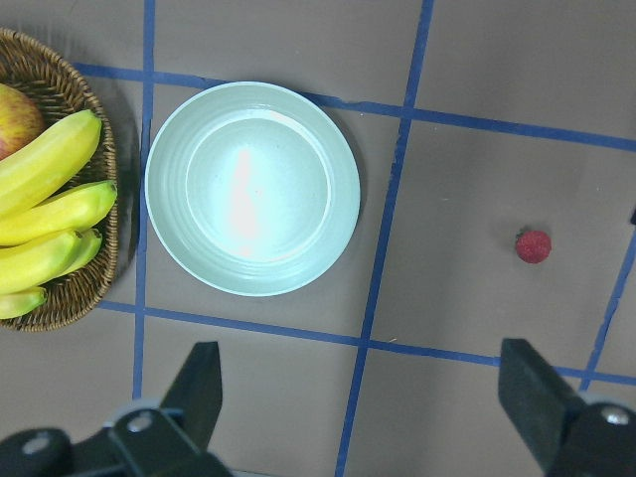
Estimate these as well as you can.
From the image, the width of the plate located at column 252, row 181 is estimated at 196 millimeters.
